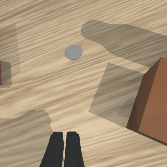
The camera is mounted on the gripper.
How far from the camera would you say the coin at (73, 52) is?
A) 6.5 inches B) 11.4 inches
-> A
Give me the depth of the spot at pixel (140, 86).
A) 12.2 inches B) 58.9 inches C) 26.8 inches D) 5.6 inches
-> D
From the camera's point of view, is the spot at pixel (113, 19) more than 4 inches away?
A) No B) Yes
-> B
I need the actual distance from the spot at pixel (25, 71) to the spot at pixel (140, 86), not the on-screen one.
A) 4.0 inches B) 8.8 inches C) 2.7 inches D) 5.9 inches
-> D
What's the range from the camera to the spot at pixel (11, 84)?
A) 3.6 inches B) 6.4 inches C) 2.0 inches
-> B
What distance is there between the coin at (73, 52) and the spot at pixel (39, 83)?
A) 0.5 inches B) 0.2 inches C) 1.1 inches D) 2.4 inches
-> D
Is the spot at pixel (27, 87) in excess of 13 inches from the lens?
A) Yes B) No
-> B
